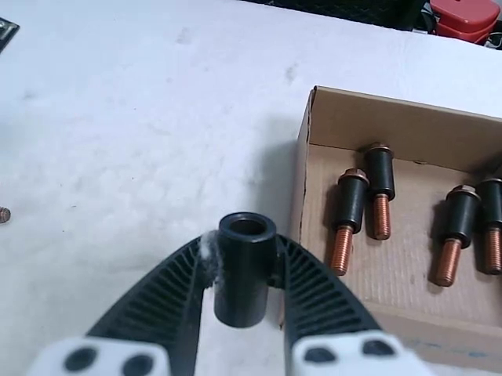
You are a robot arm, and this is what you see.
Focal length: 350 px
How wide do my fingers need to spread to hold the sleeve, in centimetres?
2.0 cm
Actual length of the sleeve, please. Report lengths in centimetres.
4.1 cm
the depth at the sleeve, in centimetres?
11.8 cm
